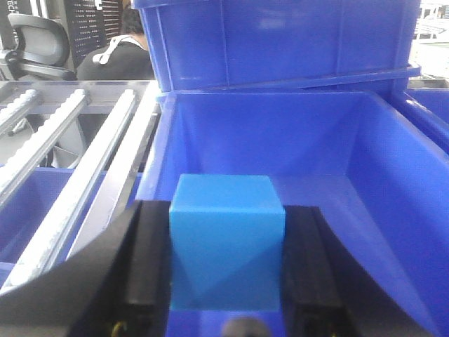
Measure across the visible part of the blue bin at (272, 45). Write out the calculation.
Physical size ≈ 43.1 cm
Edge pixels: (149, 45), (410, 45)
Size in pixels = 410 − 149 = 261 px
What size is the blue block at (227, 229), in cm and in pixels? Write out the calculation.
Physical size ≈ 4.3 cm
Edge pixels: (227, 175), (227, 309)
Size in pixels = 309 − 175 = 134 px
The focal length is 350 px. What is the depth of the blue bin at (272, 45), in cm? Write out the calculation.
Distance from the camera = focal length × physical size / size in pixels = 350 × 43.1 / 261 = 57.8 cm
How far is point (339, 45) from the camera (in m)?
0.573
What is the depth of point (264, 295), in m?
0.108
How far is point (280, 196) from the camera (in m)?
0.603
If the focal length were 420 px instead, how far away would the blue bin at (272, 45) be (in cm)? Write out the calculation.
Distance from the camera = focal length × physical size / size in pixels = 420 × 43.1 / 261 = 69.4 cm
